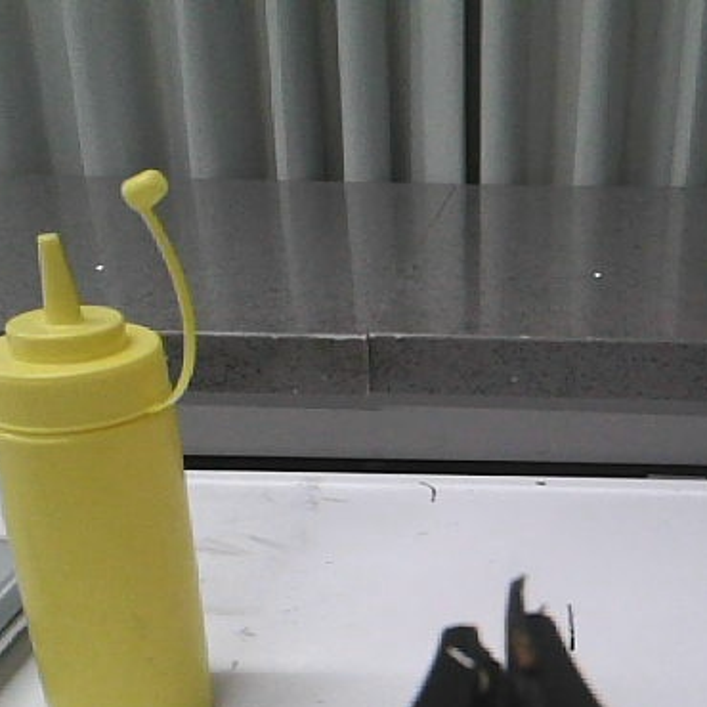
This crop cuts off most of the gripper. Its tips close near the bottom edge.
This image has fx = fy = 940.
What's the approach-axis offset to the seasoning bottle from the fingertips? ~7.6 inches
